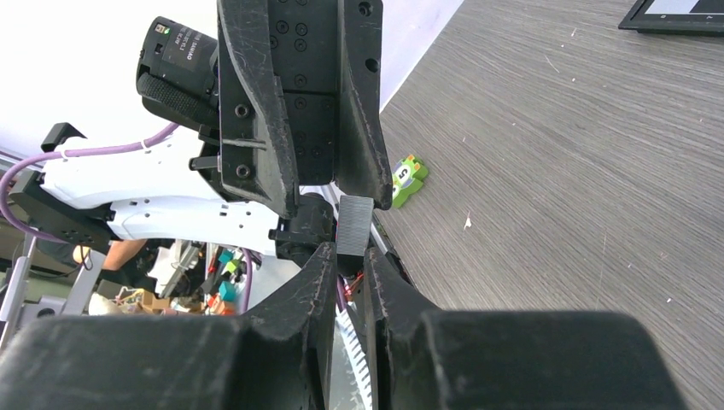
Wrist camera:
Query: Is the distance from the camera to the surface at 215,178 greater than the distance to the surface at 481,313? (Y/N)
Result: Y
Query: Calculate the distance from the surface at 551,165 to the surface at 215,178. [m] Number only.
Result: 0.329
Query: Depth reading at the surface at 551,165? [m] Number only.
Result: 0.372
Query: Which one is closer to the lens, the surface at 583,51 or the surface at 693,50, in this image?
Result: surface at 693,50
